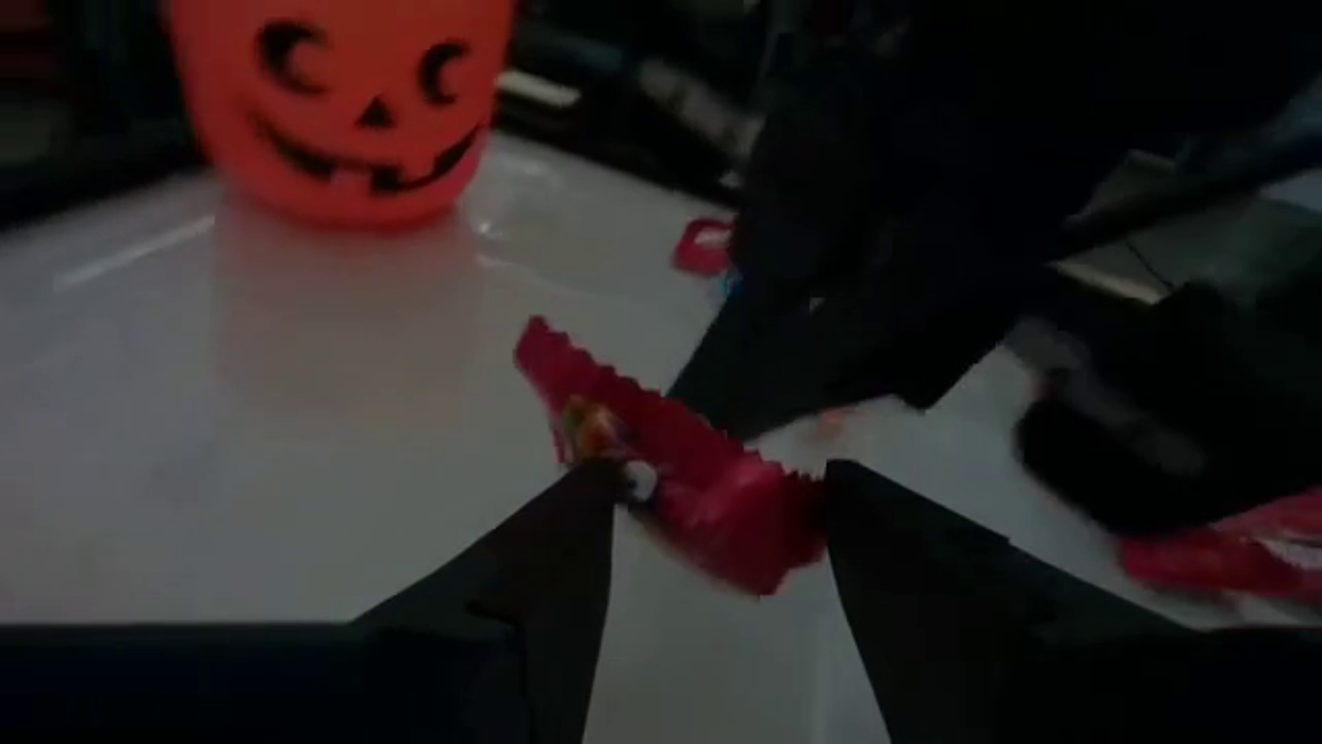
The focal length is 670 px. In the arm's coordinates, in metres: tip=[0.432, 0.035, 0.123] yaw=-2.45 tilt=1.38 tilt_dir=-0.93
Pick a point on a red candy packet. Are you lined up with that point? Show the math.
Red candy packet: pixel (732, 505)
Where the gripper would land, going straight down: (727, 494)
Gap right in the picture ≈ 0.000 m
Gap up in the picture ≈ -0.003 m
Picture right, in the arm's axes = (cos(yaw), sin(yaw)) = (cos(-2.45), sin(-2.45)) = (-0.770, -0.638)
Picture up, in the arm's axes = (-sin(yaw), cos(yaw)) = (0.638, -0.770)
Move = gap right × picture right + gap up × picture up = 0.000 × (-0.770, -0.638) + (-0.003) × (0.638, -0.770) = (-0.002, 0.002) m
Goal = tip + move = (0.432, 0.035) + (-0.002, 0.002) = (0.430, 0.037) m
Distance to move = √((-0.002)² + 0.002²) = 0.003 m
Lined up (within 0.02 m)? 0.003 < 0.02, so yes
